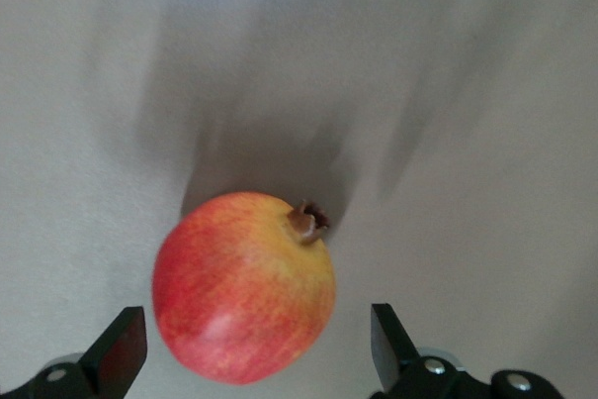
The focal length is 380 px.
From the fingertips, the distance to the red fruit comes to 3.0 centimeters.
